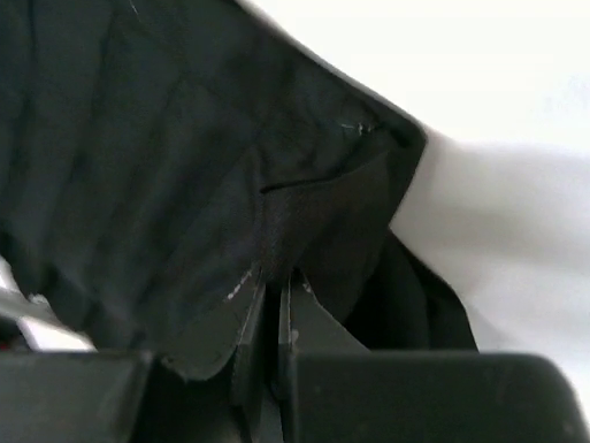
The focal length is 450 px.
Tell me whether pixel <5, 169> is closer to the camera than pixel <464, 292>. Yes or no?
No.
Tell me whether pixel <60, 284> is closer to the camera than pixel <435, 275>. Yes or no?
No.
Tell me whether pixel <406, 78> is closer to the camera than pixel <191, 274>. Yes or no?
Yes.
